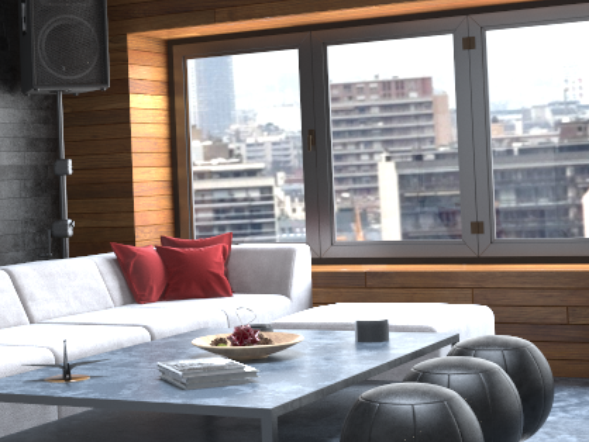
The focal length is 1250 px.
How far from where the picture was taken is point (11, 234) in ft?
23.6

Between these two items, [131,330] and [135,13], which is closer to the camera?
[131,330]

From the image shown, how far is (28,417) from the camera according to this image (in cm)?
463

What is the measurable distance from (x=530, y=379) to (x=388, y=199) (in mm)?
2984

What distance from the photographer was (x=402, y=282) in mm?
6718

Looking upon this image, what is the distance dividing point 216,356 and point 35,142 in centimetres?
368

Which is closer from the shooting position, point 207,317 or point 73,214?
point 207,317

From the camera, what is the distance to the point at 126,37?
7.40 m

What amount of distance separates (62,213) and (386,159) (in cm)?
189

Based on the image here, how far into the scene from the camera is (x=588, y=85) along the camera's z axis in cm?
671

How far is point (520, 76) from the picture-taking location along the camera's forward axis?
6.87 m

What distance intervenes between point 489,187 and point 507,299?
2.50ft

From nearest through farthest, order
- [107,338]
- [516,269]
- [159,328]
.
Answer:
[107,338]
[159,328]
[516,269]

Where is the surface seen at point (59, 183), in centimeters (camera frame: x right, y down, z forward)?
(-134, -21, 709)

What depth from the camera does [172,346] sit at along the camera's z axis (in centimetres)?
474

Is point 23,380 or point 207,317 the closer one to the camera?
point 23,380

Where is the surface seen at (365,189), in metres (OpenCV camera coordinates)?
(0.41, -0.19, 7.29)

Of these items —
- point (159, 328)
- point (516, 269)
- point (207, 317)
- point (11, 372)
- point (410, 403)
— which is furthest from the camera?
point (516, 269)

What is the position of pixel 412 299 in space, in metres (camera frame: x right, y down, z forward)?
(0.62, 0.41, 6.70)

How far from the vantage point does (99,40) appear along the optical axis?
23.1ft

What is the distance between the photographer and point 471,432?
11.3ft

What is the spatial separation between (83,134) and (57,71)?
0.72 m

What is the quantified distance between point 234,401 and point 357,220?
3862mm
